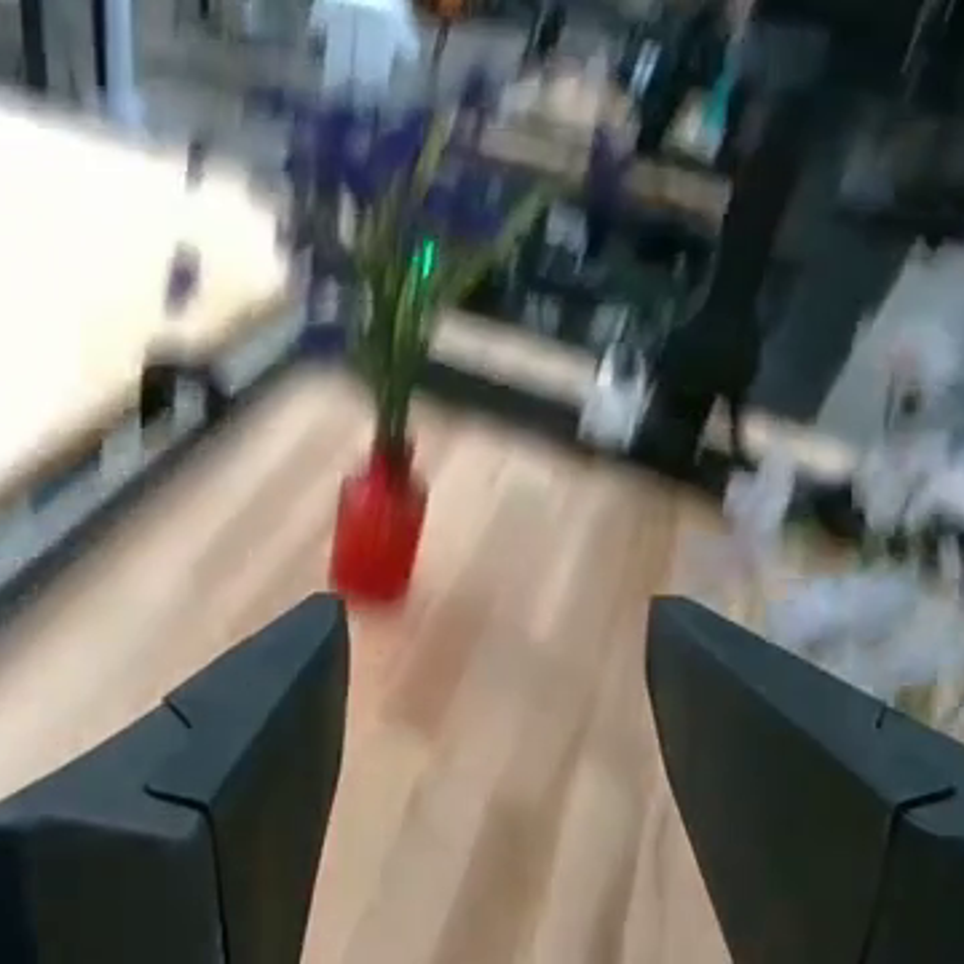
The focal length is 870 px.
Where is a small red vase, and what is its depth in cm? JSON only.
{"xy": [384, 496], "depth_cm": 57.1}
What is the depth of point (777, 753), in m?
0.075
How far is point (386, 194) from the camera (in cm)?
43.6
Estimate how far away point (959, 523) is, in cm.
79.6
